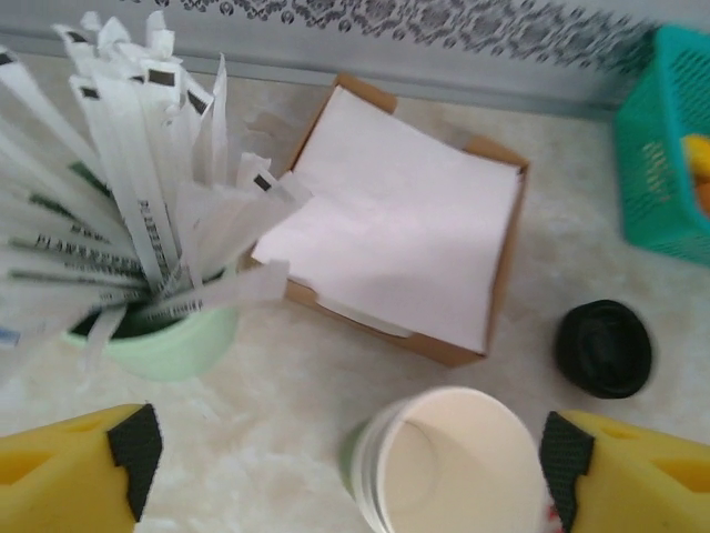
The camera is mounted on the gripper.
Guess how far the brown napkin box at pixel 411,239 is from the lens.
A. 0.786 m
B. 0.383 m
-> B. 0.383 m
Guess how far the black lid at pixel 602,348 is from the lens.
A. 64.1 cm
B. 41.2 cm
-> B. 41.2 cm
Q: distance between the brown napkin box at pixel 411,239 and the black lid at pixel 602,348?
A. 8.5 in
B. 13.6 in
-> A. 8.5 in
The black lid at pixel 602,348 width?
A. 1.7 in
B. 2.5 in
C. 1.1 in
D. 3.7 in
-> D. 3.7 in
